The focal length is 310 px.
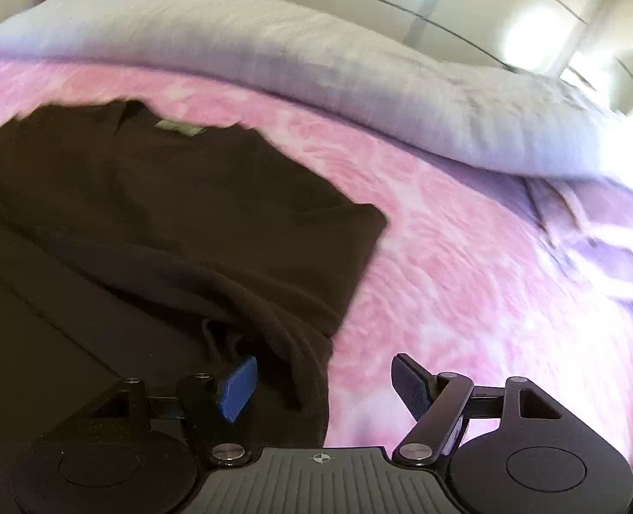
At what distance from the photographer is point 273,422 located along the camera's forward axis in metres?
0.14

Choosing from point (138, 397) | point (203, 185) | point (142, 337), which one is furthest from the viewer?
point (203, 185)

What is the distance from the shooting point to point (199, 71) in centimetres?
40.1

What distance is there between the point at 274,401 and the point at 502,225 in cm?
42.3

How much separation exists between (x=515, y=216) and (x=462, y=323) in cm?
31.1

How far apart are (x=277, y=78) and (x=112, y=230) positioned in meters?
0.32

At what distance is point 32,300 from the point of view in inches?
5.16

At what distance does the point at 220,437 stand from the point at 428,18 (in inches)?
77.21

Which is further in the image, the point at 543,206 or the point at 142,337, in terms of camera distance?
the point at 543,206

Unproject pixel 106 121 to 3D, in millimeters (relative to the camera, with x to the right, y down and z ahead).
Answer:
(-232, -158, 282)

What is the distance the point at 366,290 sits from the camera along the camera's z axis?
0.26 metres

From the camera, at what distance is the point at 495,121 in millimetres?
403

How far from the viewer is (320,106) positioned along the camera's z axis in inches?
16.66

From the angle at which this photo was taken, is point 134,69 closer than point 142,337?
No

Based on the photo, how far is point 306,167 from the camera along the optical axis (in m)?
0.31

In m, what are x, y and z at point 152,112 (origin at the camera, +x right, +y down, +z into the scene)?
(-0.189, -0.174, 0.316)

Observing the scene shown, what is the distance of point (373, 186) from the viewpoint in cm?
35.7

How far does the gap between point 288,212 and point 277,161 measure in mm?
65

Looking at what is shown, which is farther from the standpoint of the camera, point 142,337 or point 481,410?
point 142,337

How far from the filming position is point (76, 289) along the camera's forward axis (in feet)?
0.49

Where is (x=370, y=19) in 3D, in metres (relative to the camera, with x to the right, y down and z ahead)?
(0.304, -1.325, 1.411)

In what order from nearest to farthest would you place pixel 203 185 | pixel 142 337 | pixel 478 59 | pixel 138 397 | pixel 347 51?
1. pixel 138 397
2. pixel 142 337
3. pixel 203 185
4. pixel 347 51
5. pixel 478 59

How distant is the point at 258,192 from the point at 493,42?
186.5cm
